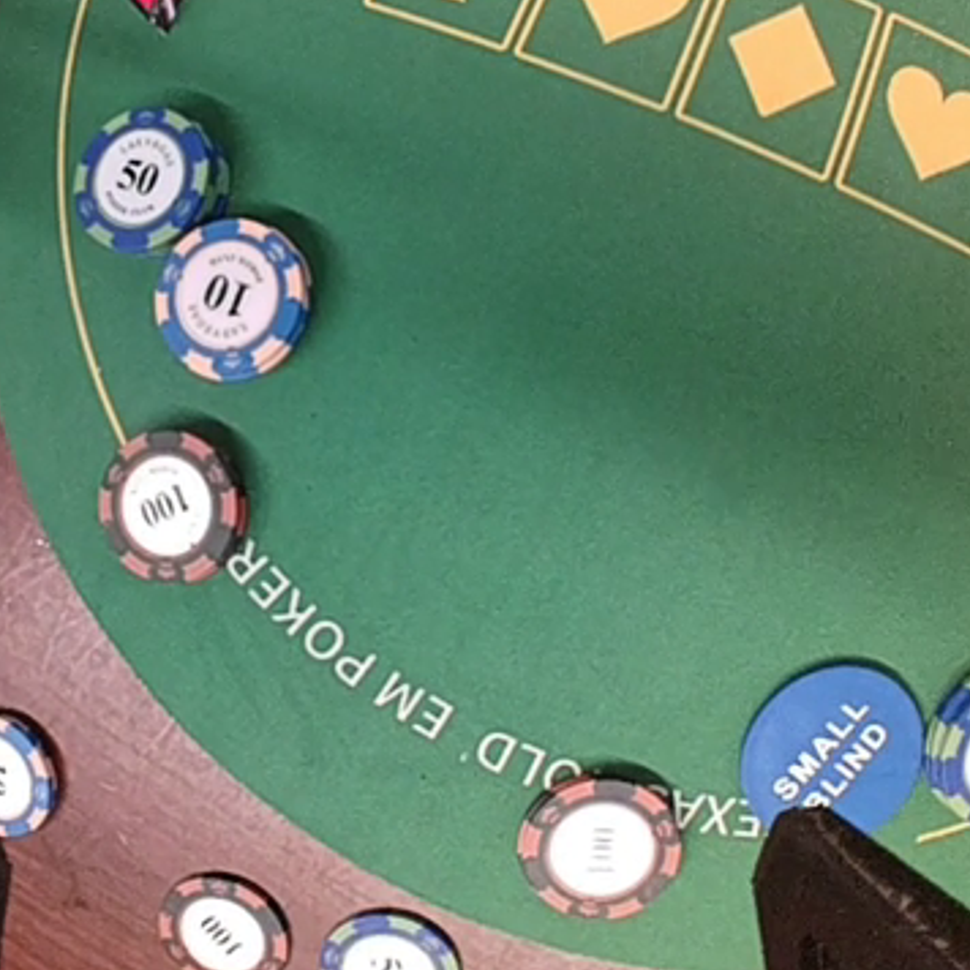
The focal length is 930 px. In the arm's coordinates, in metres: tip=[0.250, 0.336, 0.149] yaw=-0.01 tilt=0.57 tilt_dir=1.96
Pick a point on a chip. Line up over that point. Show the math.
Chip: pixel (388, 965)
Going straight down, the gripper lands at: (513, 665)
Gap right in the picture ≈ -0.033 m
Gap up in the picture ≈ -0.089 m
Picture right, in the arm's axes = (cos(yaw), sin(yaw)) = (cos(-0.01), sin(-0.01)) = (1.000, -0.010)
Picture up, in the arm's axes = (-sin(yaw), cos(yaw)) = (0.010, 1.000)
Move = gap right × picture right + gap up × picture up = -0.033 × (1.000, -0.010) + (-0.089) × (0.010, 1.000) = (-0.034, -0.089) m
Goal = tip + move = (0.250, 0.336) + (-0.034, -0.089) = (0.216, 0.247) m
Distance to move = √((-0.034)² + (-0.089)²) = 0.095 m
Lined up to begin with (within 0.02 m)? 0.095 ≥ 0.02, so no
